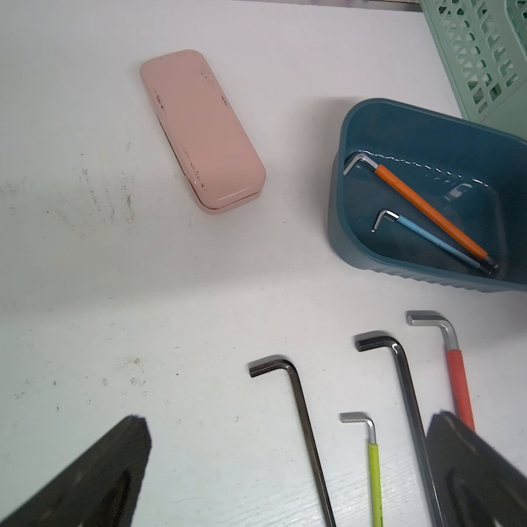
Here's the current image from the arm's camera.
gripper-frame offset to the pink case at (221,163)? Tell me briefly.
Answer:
Go 0.067 m left, 0.037 m up and 0.233 m forward.
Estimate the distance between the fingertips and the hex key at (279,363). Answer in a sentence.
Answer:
The Euclidean distance from the gripper fingertips to the hex key at (279,363) is 0.179 m.
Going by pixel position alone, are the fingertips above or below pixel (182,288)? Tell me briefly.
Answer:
In the camera image, the fingertips are below pixel (182,288).
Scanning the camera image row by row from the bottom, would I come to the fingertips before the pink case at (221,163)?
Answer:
Yes.
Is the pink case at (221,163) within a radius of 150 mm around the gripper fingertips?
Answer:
No
